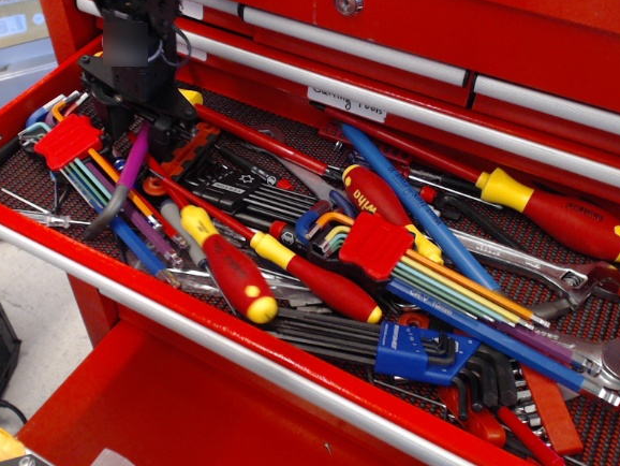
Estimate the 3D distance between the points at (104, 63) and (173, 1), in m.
0.095
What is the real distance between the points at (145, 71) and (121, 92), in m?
0.039
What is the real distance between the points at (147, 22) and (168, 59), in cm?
5.7
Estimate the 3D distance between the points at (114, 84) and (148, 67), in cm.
5.4
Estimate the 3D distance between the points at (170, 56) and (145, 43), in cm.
4.6
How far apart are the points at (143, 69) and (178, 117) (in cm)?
4.8
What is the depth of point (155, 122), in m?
0.504
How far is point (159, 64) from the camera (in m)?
0.467
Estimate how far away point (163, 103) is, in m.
0.482
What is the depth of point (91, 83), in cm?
50.7
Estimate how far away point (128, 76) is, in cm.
46.2
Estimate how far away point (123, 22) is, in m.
0.418
